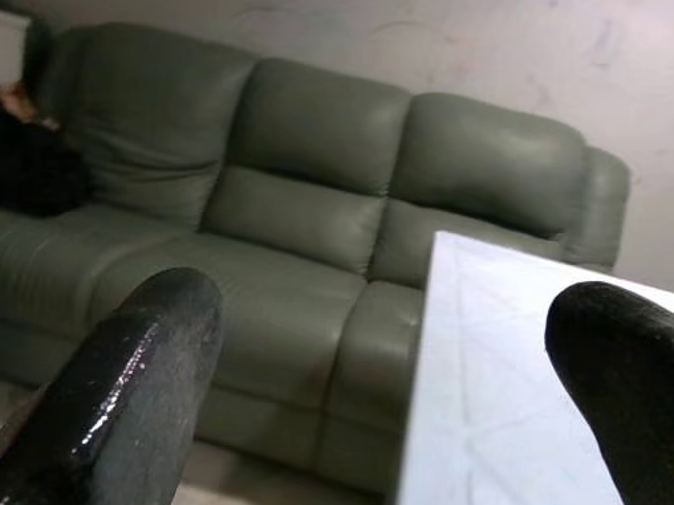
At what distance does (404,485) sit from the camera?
0.249 metres

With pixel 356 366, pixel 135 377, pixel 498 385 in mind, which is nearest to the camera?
pixel 135 377

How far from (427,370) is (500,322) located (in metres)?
0.162

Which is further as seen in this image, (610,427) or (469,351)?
(469,351)

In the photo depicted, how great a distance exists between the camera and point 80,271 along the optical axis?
1124 mm

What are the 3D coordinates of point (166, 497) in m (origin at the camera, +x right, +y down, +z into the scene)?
(-0.024, 0.035, 0.077)

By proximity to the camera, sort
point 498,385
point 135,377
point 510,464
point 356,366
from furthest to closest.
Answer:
1. point 356,366
2. point 498,385
3. point 510,464
4. point 135,377

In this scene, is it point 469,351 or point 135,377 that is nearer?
point 135,377

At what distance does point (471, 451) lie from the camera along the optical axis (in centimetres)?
28.9

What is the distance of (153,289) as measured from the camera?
88mm

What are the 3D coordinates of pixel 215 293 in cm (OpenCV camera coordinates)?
(-2.2, 0.7, 9.9)

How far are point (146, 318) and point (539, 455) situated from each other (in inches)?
11.17

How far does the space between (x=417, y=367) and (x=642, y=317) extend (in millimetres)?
304

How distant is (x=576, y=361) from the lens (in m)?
0.092

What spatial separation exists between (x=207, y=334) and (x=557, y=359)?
0.063m

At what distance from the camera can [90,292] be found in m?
1.112

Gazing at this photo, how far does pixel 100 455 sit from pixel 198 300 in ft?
0.114

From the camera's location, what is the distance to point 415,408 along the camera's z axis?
320 mm

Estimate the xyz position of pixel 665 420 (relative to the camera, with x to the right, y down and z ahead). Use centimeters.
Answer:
(4.3, 2.2, 7.0)

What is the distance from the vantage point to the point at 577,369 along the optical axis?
3.60 inches

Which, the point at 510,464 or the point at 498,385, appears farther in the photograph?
the point at 498,385

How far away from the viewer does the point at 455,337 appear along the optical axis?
1.457 feet
